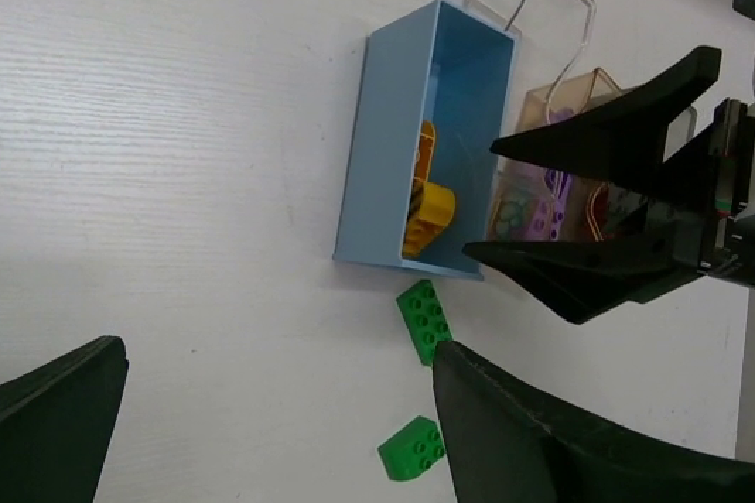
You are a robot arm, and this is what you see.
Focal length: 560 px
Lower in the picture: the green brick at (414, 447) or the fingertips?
the green brick at (414, 447)

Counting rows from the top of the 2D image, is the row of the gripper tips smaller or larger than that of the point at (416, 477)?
smaller

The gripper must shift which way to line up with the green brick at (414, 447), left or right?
right

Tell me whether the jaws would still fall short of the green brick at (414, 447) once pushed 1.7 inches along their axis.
yes

